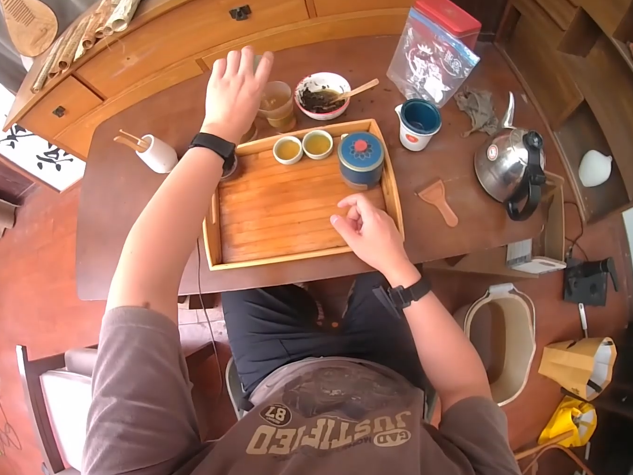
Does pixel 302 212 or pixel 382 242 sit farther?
pixel 302 212

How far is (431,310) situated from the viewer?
0.381 m

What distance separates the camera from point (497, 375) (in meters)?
0.927

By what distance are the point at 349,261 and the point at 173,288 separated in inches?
12.96

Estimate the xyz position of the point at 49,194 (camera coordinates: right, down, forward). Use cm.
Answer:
(-224.1, -38.8, 163.9)

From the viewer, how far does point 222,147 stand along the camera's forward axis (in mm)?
350

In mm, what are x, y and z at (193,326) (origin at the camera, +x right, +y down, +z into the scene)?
(-555, 404, 1188)

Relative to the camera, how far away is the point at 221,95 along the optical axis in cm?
35.9

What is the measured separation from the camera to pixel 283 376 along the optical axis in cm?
50.4

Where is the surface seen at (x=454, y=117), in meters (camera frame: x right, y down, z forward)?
(0.307, -0.263, 0.548)

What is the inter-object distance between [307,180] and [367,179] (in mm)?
132

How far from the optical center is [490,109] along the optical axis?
50.1 centimetres

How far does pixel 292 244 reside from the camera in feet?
1.735

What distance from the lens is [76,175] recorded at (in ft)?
4.957

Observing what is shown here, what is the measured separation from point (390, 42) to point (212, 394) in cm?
144.3

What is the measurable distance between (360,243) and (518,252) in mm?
713

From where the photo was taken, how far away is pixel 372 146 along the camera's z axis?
443 mm

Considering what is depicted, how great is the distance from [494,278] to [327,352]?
2.355 ft

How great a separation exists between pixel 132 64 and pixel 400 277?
2.970ft
